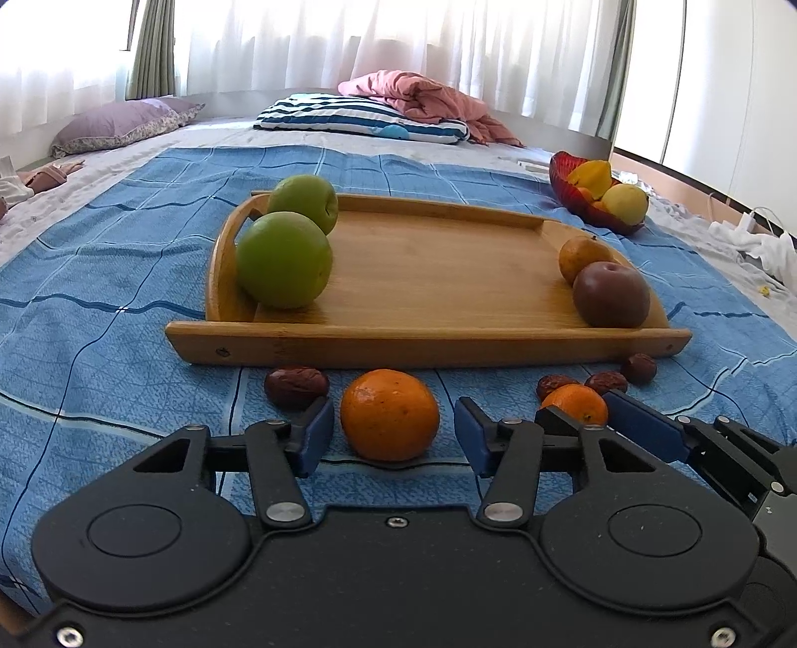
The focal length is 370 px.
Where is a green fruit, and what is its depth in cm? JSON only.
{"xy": [283, 255], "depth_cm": 19.8}
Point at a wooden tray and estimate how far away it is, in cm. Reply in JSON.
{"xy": [433, 284], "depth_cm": 27.9}
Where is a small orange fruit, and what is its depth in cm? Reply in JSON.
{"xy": [388, 410], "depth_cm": 13.8}
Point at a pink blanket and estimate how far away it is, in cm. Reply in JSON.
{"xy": [419, 97], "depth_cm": 106.6}
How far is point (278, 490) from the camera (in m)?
0.07
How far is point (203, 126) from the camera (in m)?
1.14
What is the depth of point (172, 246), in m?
0.28
